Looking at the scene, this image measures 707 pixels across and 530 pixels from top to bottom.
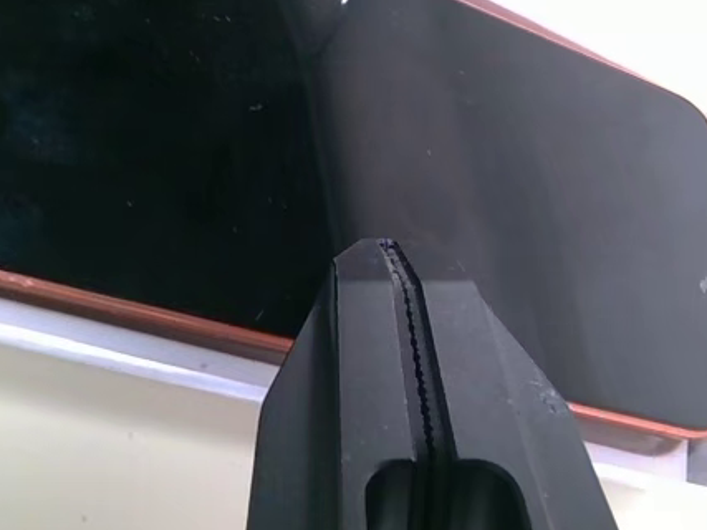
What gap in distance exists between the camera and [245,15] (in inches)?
4.20

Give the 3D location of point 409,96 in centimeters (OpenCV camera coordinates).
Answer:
(1.0, -3.1, 11.7)

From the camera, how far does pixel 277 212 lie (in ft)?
0.33

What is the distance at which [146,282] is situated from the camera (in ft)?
0.30

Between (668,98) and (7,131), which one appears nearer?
(7,131)

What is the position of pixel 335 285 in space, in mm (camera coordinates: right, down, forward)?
(-2, 2, 77)

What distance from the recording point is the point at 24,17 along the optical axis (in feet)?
0.30

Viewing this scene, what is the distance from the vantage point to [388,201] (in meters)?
0.11

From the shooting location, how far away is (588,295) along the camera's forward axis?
12.5 centimetres

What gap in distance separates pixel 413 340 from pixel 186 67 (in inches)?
2.34

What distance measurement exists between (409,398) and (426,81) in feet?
0.24

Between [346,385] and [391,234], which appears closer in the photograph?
[346,385]

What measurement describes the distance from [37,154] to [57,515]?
0.169 feet

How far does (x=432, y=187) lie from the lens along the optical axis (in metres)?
0.12

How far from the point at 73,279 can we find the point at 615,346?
95mm

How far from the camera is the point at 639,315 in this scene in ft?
0.42

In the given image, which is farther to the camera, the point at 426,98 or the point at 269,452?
the point at 426,98

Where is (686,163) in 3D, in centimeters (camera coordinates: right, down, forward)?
(7.2, -2.2, 14.2)

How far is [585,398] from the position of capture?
120mm

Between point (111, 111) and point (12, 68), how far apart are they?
0.01 m

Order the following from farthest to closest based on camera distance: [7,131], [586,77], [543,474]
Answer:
[586,77] > [7,131] > [543,474]

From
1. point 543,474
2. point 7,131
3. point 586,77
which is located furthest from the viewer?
point 586,77

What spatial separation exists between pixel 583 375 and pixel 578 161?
4.2 centimetres
